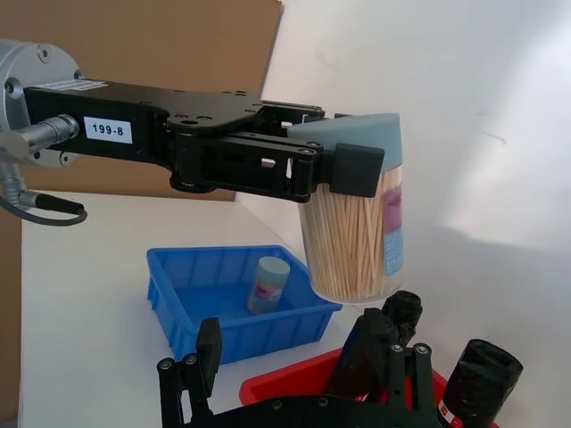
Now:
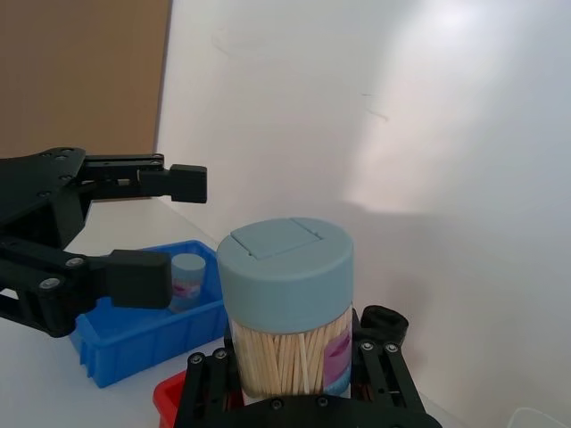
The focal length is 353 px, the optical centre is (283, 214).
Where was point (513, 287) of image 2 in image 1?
out of view
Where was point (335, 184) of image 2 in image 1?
[435, 206]
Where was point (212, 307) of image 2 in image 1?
[294, 313]
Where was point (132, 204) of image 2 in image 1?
[218, 205]
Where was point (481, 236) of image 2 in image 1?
out of view
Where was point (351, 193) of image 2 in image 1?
[452, 218]
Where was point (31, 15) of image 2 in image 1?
[163, 26]
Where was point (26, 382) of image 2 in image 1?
[121, 353]
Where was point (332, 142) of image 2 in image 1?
[436, 162]
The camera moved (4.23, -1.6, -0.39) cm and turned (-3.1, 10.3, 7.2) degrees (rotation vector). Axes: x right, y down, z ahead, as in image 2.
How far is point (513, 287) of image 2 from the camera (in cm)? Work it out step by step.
In image 1: out of view, so can't triangulate
Depth by eye ≈ 40.6 cm
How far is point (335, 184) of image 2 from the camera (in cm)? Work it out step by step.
In image 1: (435, 206)
Lens distortion: small
Corrected for the turn = (435, 206) rotated by (3.1, -10.3, -7.2) degrees = (362, 174)
Parallax in x = 362 − 335 = 27 px
Pixels from centre = 362 − 283 = 79 px
Depth = (focal length × move right − pixels from centre × move ahead) ÷ parallax = (353 × 4.23 − 79 × (-0.39)) ÷ 27 = (1493.19 − (-30.81)) ÷ 27 = 1524 ÷ 27 = 56.4 cm
